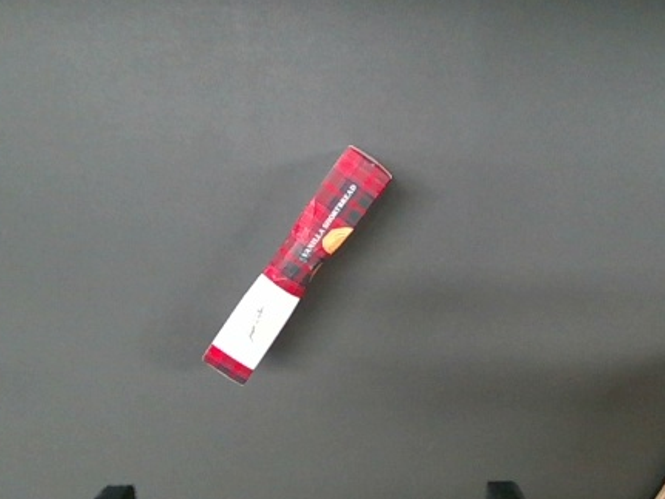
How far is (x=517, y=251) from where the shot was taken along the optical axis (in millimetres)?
553

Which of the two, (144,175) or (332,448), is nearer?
(144,175)

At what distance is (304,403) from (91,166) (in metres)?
0.30

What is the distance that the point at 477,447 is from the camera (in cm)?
58.8

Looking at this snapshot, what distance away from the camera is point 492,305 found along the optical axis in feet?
1.85

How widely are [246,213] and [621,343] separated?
0.38 m

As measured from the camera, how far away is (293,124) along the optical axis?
0.54 m

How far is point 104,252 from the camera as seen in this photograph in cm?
56.0

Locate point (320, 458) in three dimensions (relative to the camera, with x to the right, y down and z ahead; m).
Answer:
(-0.012, 0.211, 0.591)

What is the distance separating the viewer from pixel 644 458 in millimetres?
590

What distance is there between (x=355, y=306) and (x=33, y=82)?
345mm

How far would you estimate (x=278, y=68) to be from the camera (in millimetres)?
529

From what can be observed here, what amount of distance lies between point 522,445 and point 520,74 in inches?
14.05

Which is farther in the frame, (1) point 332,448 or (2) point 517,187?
(1) point 332,448

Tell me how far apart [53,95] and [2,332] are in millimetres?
228

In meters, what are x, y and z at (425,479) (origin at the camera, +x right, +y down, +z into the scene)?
(0.095, 0.236, 0.595)

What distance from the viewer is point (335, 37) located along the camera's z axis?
0.52 metres

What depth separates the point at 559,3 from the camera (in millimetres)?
515

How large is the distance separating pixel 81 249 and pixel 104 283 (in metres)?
0.04

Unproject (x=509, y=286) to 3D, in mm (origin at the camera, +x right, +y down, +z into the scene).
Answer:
(168, 35, 560)
